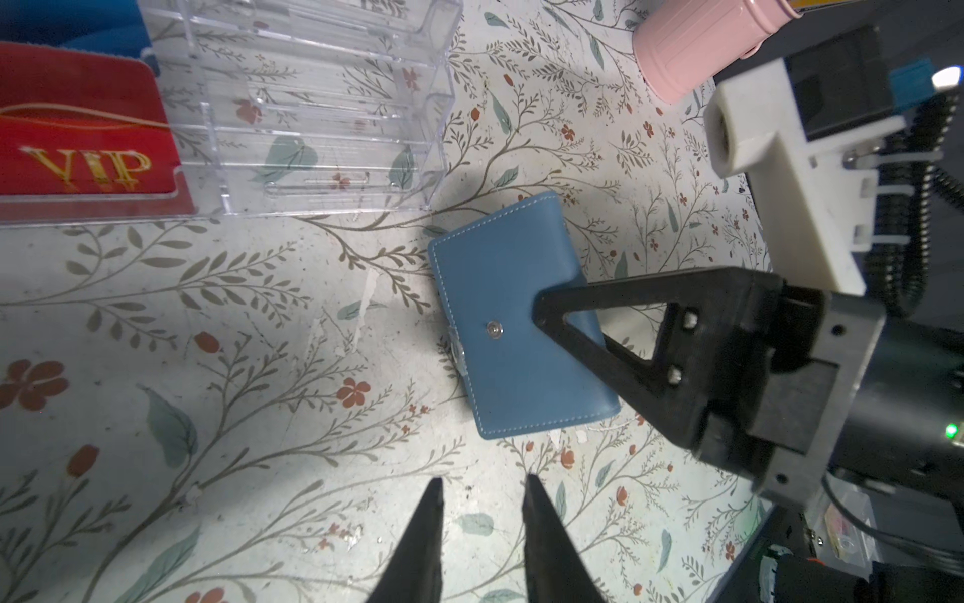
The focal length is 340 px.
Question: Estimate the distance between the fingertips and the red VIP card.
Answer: 0.167 meters.

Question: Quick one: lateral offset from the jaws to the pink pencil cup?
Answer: Right by 0.210 meters.

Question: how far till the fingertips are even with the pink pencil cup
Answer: 0.336 meters.

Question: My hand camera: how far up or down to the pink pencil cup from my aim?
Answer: Up by 0.156 meters.

